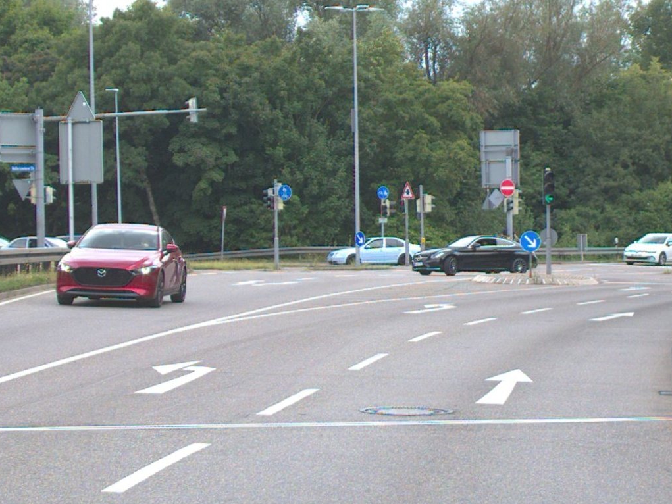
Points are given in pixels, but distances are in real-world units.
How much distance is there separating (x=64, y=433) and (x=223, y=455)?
1759mm

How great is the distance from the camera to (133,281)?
39.1 meters

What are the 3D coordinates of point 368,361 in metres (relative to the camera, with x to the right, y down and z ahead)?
(0.37, 1.22, 25.25)

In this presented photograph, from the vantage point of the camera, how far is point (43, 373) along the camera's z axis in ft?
72.4

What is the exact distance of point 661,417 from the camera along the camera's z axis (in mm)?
18775

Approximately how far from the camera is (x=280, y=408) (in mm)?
18602

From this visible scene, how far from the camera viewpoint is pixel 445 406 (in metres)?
19.3

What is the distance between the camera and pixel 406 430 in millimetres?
16977

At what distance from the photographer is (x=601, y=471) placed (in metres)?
14.5

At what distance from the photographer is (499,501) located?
41.7 ft

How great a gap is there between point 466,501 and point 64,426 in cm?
498

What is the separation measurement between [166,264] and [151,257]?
0.29 m

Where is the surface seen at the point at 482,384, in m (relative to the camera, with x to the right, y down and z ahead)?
(1.43, 1.28, 21.99)

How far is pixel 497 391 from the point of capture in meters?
21.0

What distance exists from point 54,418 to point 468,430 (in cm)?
315

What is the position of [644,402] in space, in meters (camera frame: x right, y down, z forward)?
(2.79, 1.35, 20.37)

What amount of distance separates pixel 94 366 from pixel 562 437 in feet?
25.7
